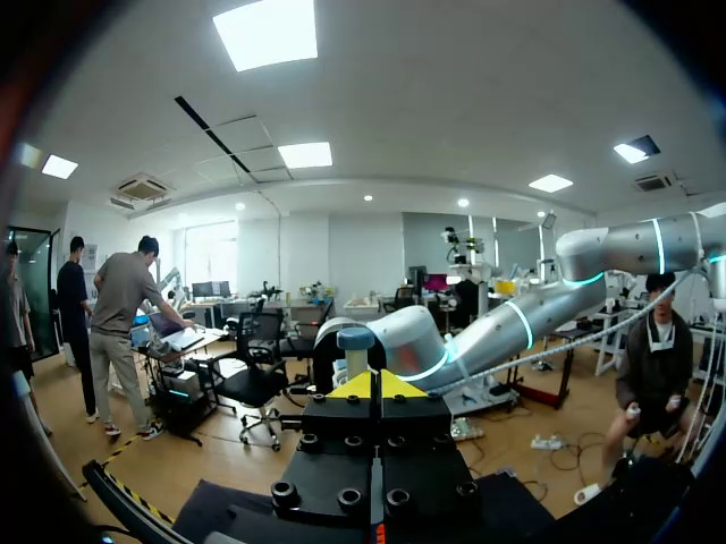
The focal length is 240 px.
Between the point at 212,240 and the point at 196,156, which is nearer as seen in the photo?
the point at 196,156

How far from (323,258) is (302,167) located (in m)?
2.192

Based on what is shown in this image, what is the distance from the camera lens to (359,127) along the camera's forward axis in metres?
2.035

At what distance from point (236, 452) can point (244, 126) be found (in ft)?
8.969

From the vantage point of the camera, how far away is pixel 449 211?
5007 millimetres

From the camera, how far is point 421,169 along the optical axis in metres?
3.110

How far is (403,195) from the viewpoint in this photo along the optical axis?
12.933 feet

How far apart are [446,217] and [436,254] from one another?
0.946 meters

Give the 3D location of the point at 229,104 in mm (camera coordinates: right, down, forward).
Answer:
(-1190, -1473, 1299)

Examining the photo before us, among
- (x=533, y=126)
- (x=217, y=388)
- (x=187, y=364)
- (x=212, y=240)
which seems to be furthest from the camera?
(x=212, y=240)

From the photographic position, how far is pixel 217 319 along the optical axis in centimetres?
417.0

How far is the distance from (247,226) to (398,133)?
3.787 meters

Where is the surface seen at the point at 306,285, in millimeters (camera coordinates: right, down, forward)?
(-1346, 37, 4705)

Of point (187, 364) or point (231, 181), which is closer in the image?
point (187, 364)

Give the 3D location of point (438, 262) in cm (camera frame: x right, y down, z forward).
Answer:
(145.3, -47.1, 530.8)

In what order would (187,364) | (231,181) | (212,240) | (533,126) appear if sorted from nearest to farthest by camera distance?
(533,126) → (187,364) → (231,181) → (212,240)

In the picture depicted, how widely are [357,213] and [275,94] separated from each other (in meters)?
3.615

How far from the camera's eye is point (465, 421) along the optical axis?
1.555m

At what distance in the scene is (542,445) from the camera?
3.441 feet

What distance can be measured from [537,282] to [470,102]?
3.891 metres

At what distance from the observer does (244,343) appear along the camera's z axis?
1701mm

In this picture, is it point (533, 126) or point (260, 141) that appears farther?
point (260, 141)

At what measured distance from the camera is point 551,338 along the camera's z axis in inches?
122.24
